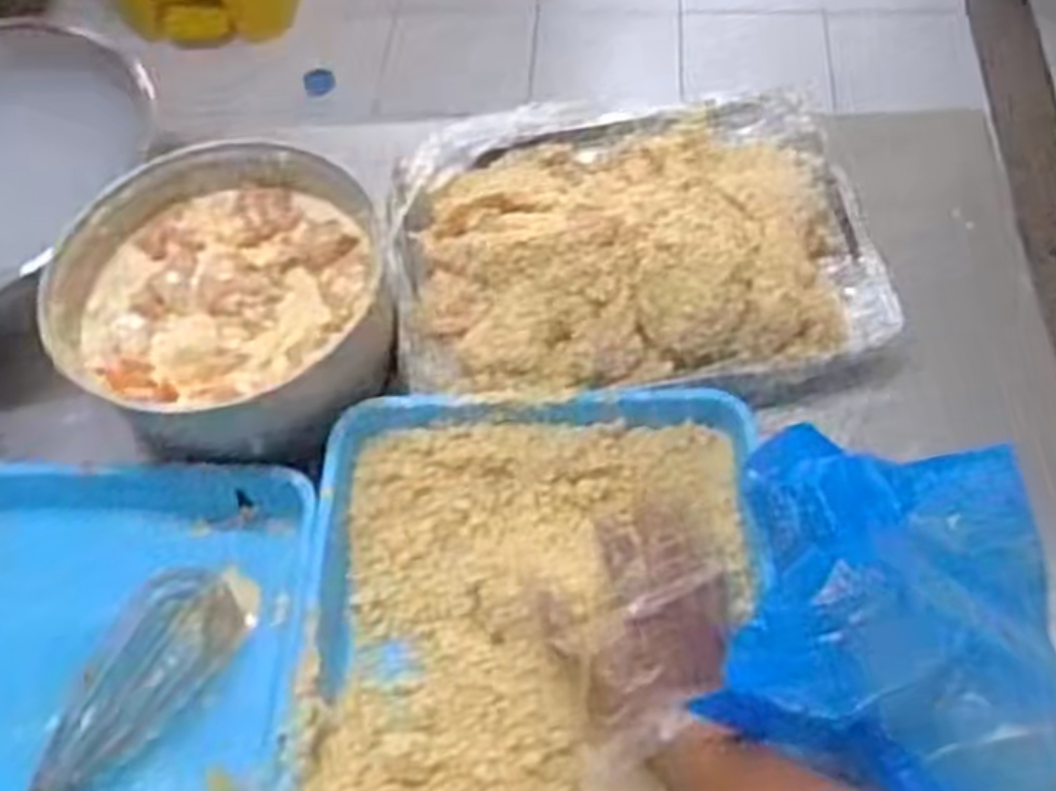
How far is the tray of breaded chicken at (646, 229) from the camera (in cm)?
87.3
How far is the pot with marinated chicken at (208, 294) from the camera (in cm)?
82.3
